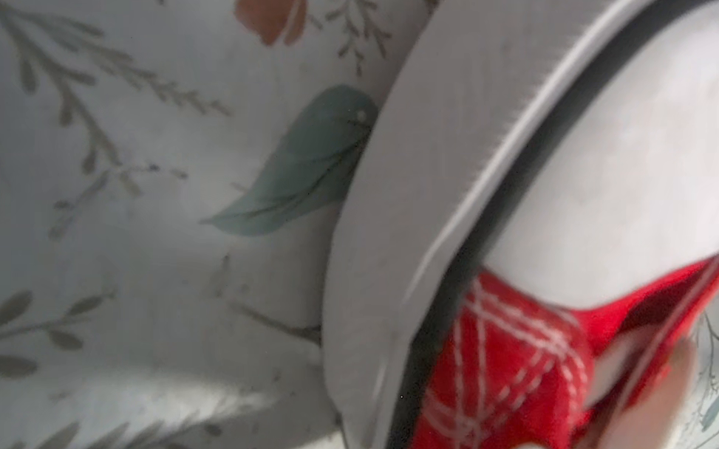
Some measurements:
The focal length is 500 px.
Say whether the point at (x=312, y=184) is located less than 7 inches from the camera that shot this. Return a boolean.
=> true
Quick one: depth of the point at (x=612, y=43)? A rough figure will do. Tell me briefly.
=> About 2 inches.
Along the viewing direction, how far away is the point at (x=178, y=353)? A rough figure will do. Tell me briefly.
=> It's roughly 3 inches from the lens.
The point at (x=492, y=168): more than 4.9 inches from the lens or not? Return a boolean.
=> false
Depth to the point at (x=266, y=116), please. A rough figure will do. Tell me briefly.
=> The camera is 3 inches from the point at (x=266, y=116).
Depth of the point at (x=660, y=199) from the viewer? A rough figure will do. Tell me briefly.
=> Roughly 3 inches.
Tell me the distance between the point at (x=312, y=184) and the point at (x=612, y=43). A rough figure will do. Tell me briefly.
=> That's roughly 2 inches.
